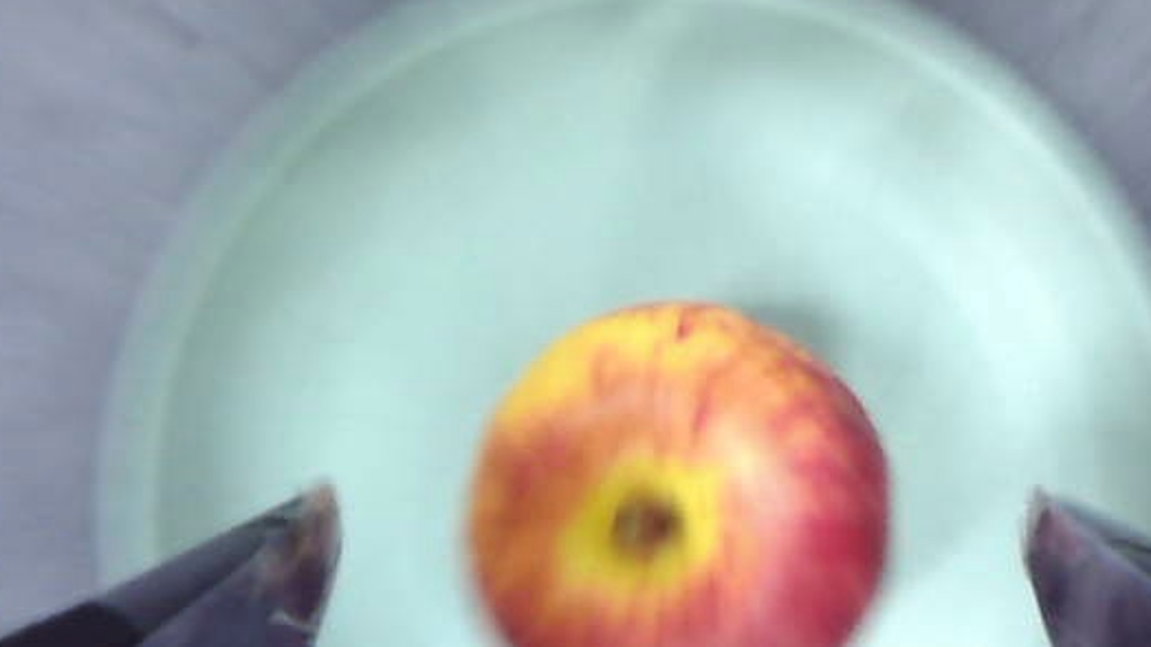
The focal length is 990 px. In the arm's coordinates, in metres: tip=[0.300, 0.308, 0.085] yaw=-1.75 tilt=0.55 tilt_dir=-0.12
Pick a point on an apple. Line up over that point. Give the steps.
Apple: pixel (676, 513)
Where the gripper would land: (688, 513)
Gap right in the picture: about -0.001 m
Gap up in the picture: about 0.000 m
Picture right, in the arm's axes = (cos(yaw), sin(yaw)) = (cos(-1.75), sin(-1.75)) = (-0.178, -0.984)
Picture up, in the arm's axes = (-sin(yaw), cos(yaw)) = (0.984, -0.178)
Move = gap right * picture right + gap up * picture up = -0.001 * (-0.178, -0.984) + 0.000 * (0.984, -0.178) = (0.000, 0.001) m
Goal = tip + move = (0.300, 0.308) + (0.000, 0.001) = (0.300, 0.309) m
Distance to move = sqrt(0.000^2 + 0.001^2) = 0.001 m
Lined up to begin with (within 0.02 m)? 0.001 < 0.02, so yes
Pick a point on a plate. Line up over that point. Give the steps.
Plate: pixel (1002, 258)
Where the gripper would land: (688, 513)
Gap right in the picture: about 0.060 m
Gap up in the picture: about 0.050 m
Picture right, in the arm's axes = (cos(yaw), sin(yaw)) = (cos(-1.75), sin(-1.75)) = (-0.178, -0.984)
Picture up, in the arm's axes = (-sin(yaw), cos(yaw)) = (0.984, -0.178)
Move = gap right * picture right + gap up * picture up = 0.060 * (-0.178, -0.984) + 0.050 * (0.984, -0.178) = (0.039, -0.068) m
Goal = tip + move = (0.300, 0.308) + (0.039, -0.068) = (0.339, 0.240) m
Distance to move = sqrt(0.039^2 + (-0.068)^2) = 0.078 m
Lined up to begin with (within 0.02 m)? 0.078 >= 0.02, so no
